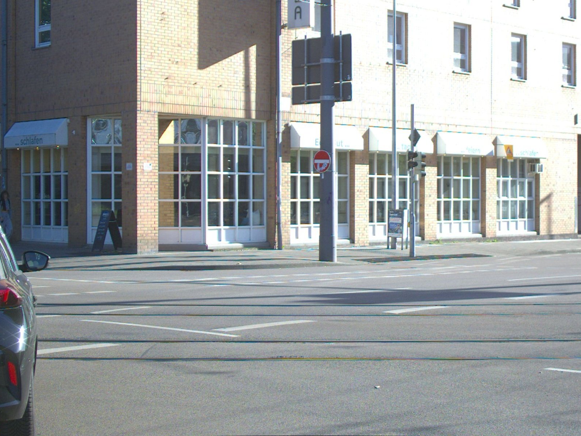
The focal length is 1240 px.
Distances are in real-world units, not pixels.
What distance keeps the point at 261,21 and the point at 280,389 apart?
28.0m

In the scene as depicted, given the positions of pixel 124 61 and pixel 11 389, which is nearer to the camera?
pixel 11 389

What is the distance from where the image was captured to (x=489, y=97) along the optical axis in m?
45.7

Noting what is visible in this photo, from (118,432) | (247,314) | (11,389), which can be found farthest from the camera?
(247,314)

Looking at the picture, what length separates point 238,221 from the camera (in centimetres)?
4507

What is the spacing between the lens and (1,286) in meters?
6.79

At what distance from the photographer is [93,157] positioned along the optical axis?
35965 millimetres

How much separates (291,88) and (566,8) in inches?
667

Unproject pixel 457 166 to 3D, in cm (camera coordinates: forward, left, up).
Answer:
(4733, -638, 196)

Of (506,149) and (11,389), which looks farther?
(506,149)

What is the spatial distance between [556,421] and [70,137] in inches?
1152

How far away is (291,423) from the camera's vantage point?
8488mm

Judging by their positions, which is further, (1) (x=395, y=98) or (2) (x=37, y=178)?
(1) (x=395, y=98)

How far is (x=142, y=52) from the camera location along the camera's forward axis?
1336 inches

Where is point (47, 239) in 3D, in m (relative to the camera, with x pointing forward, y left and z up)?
(38.55, 7.52, -0.65)

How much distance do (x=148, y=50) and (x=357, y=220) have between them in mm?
10218

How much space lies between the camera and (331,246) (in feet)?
129

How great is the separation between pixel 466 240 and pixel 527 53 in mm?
8518

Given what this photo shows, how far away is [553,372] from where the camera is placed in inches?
421

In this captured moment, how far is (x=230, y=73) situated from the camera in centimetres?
3602

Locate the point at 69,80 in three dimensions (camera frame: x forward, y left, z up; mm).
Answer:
(36924, 6550, 4029)

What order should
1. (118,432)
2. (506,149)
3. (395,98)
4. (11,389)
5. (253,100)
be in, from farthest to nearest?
(506,149) → (395,98) → (253,100) → (118,432) → (11,389)

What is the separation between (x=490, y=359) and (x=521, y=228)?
36737 mm
